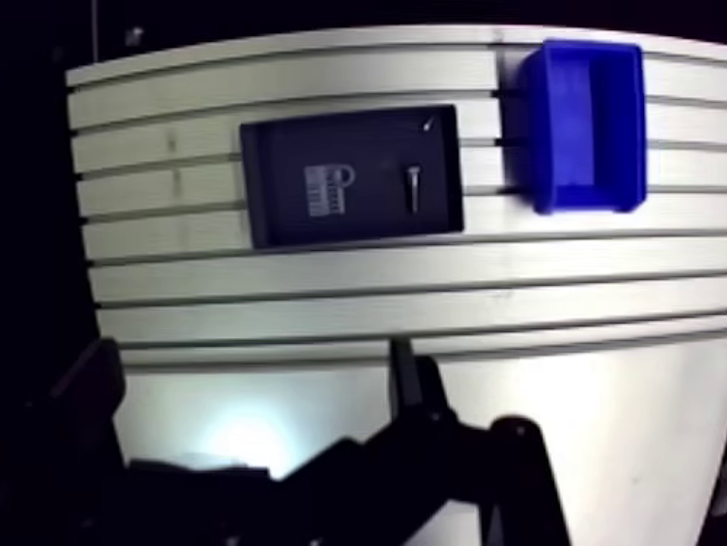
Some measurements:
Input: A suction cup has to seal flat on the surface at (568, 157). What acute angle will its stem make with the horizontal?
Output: about 89 degrees
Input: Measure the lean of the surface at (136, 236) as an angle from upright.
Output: about 90 degrees
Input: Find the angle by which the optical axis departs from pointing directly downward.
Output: about 12 degrees
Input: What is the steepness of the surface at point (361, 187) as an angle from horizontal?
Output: about 2 degrees
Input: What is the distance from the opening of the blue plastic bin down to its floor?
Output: about 0.07 m
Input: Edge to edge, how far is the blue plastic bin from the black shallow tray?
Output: about 0.07 m
